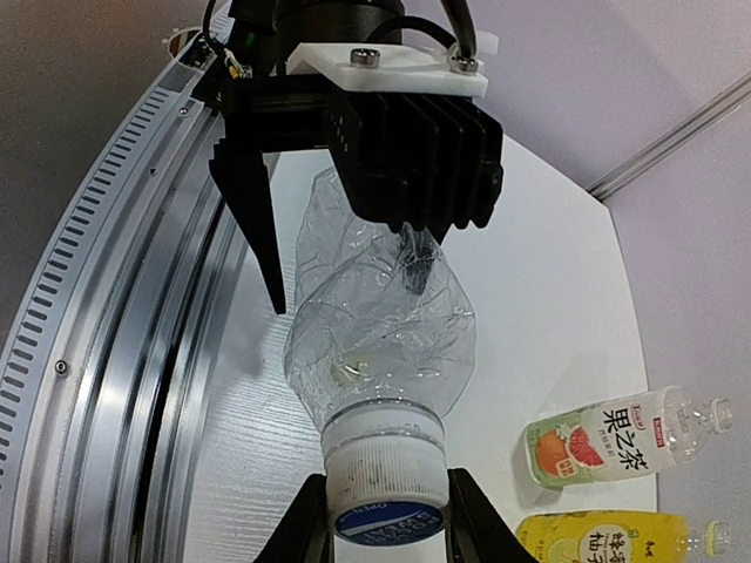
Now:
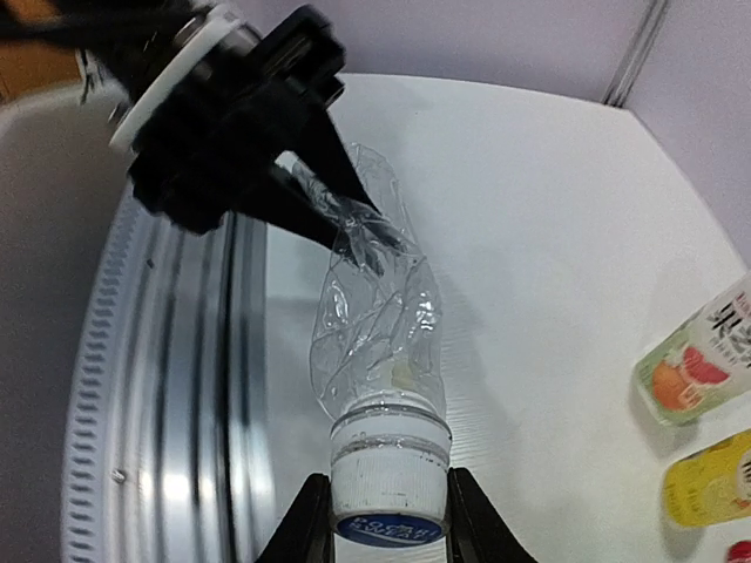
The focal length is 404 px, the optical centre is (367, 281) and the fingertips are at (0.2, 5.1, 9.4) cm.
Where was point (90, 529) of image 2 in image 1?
[15, 410]
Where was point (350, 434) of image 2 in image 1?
[366, 421]
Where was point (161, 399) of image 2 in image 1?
[123, 305]
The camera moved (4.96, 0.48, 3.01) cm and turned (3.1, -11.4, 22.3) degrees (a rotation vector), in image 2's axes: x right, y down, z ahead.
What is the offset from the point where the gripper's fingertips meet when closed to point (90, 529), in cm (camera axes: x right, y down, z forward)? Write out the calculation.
Match in image 1: (15, 410)
Lens distortion: too large to triangulate
Depth by eye ~ 20.8 cm
Right of the camera ~ -20.2 cm
Down from the camera ~ 18.1 cm
From the fingertips = (right, down, depth) - fingertips = (-20.2, 18.1, 20.8) - (0.2, 5.1, 9.4) = (-20.4, 13.0, 11.4) cm
If I closed now, would that point be between the fingertips? no
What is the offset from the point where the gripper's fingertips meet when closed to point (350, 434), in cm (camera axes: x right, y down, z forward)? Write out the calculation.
Match in image 1: (366, 421)
Lens distortion: small
Corrected for the turn = (366, 421) rotated by (-3.1, 11.4, -22.3) degrees = (507, 424)
Parallax in x = 507 - 350 = 157 px
Pixels from centre = 507 - 367 = 140 px
Depth = (focal length * move right - pixels from centre * move ahead) / parallax = (404 * 4.96 - 140 * 3.01) / 157 = (2003.84 - 421.4) / 157 = 1582.44 / 157 = 10.1 cm
Right of the camera ~ -0.4 cm
Down from the camera ~ 4.0 cm
From the fingertips = (right, down, depth) - fingertips = (-0.4, 4.0, 10.1) - (0.2, 5.1, 9.4) = (-0.6, -1.1, 0.7) cm
If I closed now, would that point be between the fingertips? maybe
